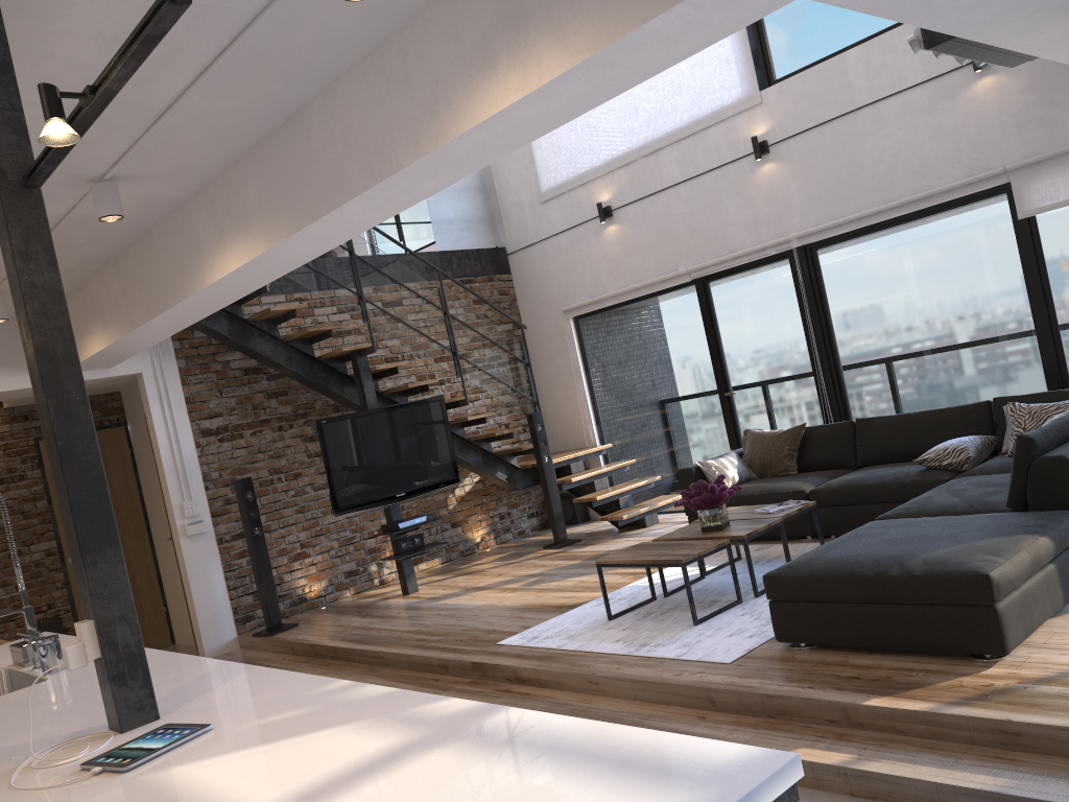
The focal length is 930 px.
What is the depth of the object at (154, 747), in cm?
215.3
